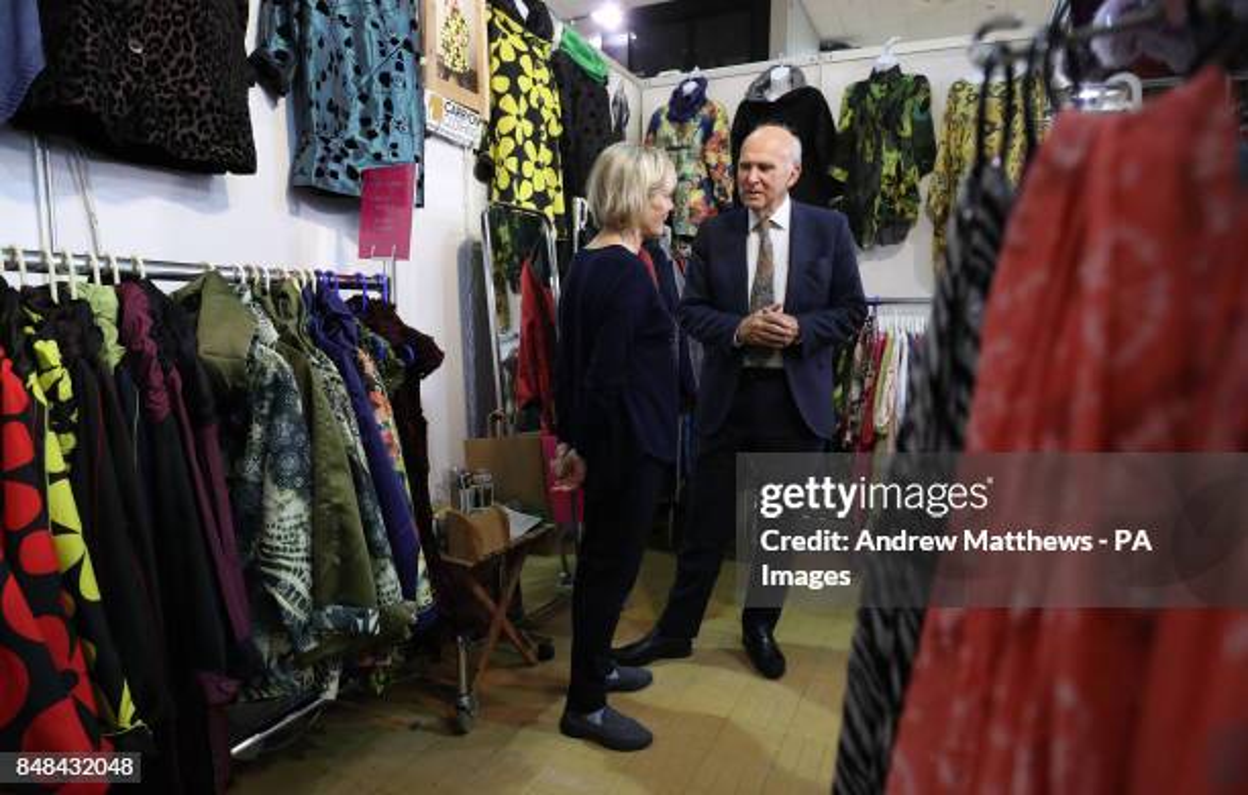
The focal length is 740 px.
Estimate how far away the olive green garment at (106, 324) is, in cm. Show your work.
Opposite edges: (80, 283), (115, 368)
Physical span ≈ 15.0 cm
Span in pixels = √((115 − 80)² + (368 − 283)²) = 92 px
Depth = focal length × physical span ÷ span in pixels = 740 × 15.0 ÷ 92 = 120.7 cm
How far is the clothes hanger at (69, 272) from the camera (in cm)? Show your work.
Opposite edges: (68, 251), (70, 298)
Physical span ≈ 7.8 cm
Span in pixels = √((70 − 68)² + (298 − 251)²) = 47 px
Depth = focal length × physical span ÷ span in pixels = 740 × 7.8 ÷ 47 = 122.8 cm
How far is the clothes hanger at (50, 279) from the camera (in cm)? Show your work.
Opposite edges: (48, 249), (55, 302)
Physical span ≈ 8.7 cm
Span in pixels = √((55 − 48)² + (302 − 249)²) = 53 px
Depth = focal length × physical span ÷ span in pixels = 740 × 8.7 ÷ 53 = 121.5 cm
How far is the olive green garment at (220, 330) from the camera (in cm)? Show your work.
Opposite edges: (201, 274), (242, 387)
Physical span ≈ 22.5 cm
Span in pixels = √((242 − 201)² + (387 − 274)²) = 120 px
Depth = focal length × physical span ÷ span in pixels = 740 × 22.5 ÷ 120 = 138.8 cm
